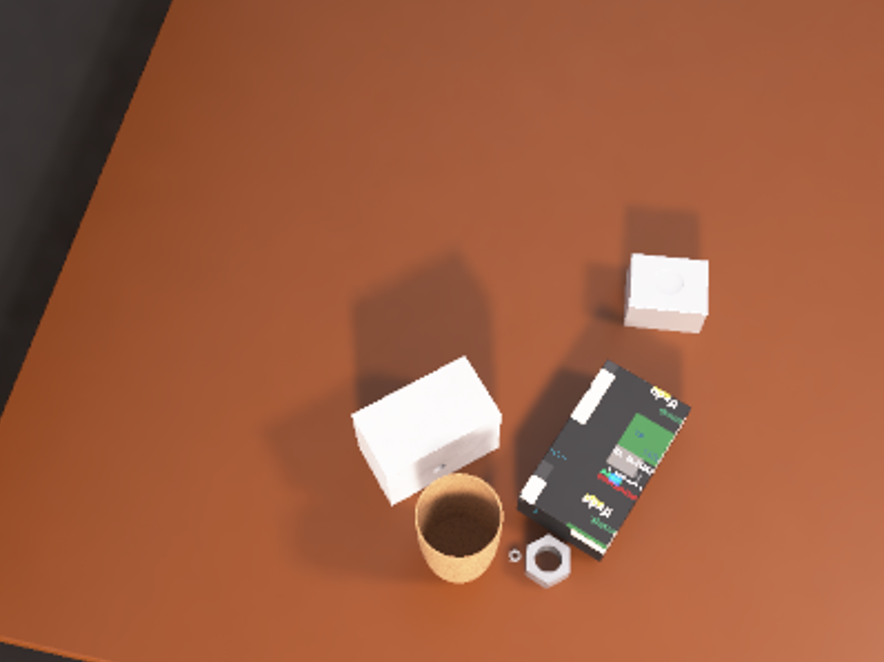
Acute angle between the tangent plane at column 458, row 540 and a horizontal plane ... 0°
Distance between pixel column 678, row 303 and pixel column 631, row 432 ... 14.3 centimetres
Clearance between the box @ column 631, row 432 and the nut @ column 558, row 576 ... 0.9 centimetres
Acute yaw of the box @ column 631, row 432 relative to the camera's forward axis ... 35°
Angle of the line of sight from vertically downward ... 25°
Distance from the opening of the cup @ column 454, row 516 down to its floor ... 10.6 centimetres
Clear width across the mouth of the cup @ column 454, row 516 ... 6.9 centimetres
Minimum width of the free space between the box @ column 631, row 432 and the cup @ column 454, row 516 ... 3.0 centimetres
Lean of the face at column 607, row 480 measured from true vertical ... 90°
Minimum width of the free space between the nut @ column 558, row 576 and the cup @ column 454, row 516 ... 2.8 centimetres
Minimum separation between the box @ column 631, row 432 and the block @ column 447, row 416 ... 4.7 centimetres
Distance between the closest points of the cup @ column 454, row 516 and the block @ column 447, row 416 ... 3.1 centimetres
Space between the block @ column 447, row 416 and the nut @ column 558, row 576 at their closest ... 9.8 centimetres
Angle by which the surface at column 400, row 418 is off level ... 0°
